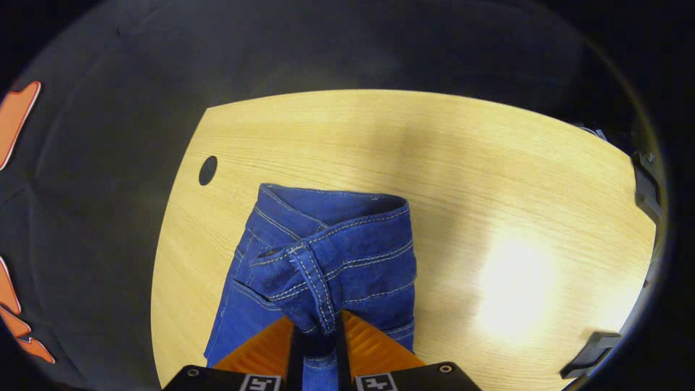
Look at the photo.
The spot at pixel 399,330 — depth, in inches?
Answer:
Roughly 6 in.
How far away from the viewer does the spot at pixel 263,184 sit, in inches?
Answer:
Roughly 11 in.
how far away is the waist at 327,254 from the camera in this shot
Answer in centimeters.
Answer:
Roughly 14 cm.
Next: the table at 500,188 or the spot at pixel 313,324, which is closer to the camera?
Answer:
The spot at pixel 313,324.
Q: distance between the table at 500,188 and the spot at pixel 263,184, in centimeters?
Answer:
Roughly 26 cm.
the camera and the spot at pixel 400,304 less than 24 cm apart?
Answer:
Yes.
